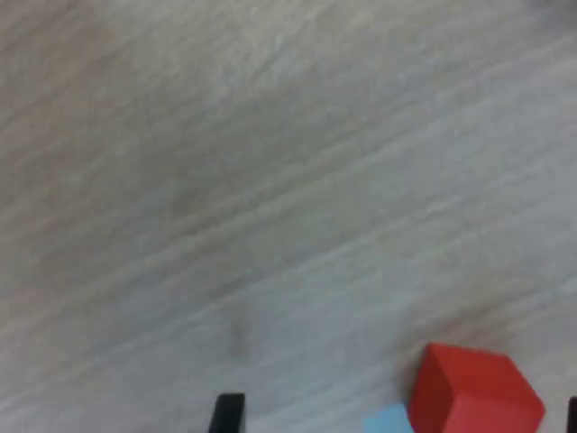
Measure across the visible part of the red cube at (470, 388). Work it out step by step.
Physical size ≈ 3.2 cm
Edge pixels: (414, 388), (531, 388)
Size in the image = 531 − 414 = 117 px
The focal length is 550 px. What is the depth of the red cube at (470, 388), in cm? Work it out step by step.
Distance = focal length × physical size / size in the image = 550 × 3.2 / 117 = 15.0 cm
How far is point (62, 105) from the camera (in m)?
0.137
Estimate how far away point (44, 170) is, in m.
0.143
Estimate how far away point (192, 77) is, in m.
0.136
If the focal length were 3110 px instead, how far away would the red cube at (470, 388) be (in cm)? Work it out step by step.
Distance = focal length × physical size / size in the image = 3110 × 3.2 / 117 = 85.1 cm
